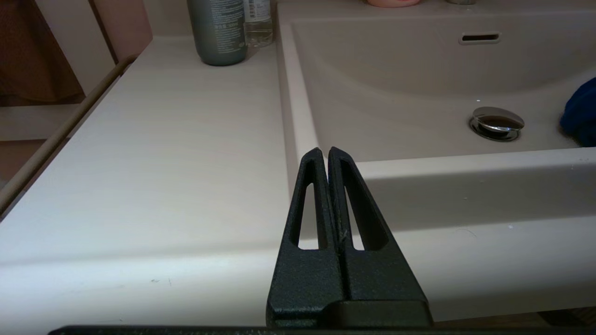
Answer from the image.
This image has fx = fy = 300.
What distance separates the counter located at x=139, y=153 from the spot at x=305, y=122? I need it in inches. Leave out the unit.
6.9
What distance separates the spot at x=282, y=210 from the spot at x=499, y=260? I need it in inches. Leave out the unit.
6.1
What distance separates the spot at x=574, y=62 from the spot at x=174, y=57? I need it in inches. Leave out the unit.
25.0
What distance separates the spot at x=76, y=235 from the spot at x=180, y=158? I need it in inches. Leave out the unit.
4.0
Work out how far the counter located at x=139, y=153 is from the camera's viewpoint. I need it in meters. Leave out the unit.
0.287
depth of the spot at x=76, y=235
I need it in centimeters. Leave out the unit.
21.6
